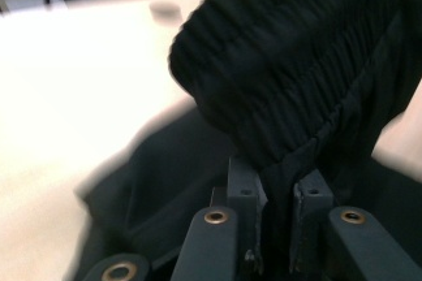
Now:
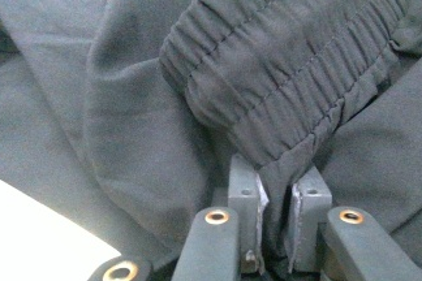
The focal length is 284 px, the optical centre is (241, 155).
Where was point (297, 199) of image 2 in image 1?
moved
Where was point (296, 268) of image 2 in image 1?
moved
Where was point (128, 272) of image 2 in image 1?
on the gripper
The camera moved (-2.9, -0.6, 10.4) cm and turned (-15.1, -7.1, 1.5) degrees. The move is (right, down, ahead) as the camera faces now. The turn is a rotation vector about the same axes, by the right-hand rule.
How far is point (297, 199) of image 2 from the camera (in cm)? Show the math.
Match in image 1: it moved, so can't triangulate
Depth by eye ≈ 8.4 cm
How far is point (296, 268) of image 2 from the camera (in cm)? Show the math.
Match in image 1: it moved, so can't triangulate
Depth by eye ≈ 8.6 cm
